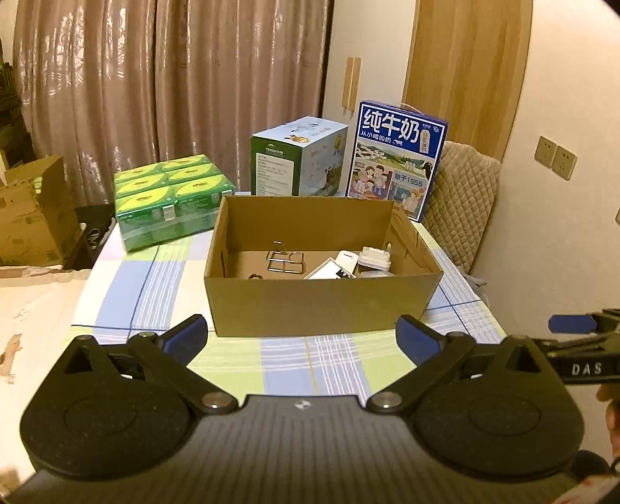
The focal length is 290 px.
How far is it from point (372, 108) over to point (389, 366)?
(A) 32.2 centimetres (B) 17.9 centimetres (C) 57.8 centimetres
=> C
How far is it from point (212, 132) over to point (409, 257)?
(A) 132.2 centimetres (B) 82.3 centimetres (C) 51.2 centimetres
=> A
How far is it from point (183, 202) over to point (347, 363)?
(A) 77.7 centimetres (B) 138.5 centimetres (C) 43.5 centimetres (D) 24.4 centimetres
=> C
Which lies at a shorter distance from the camera: point (347, 363) or point (409, 257)?
(A) point (347, 363) (B) point (409, 257)
=> A
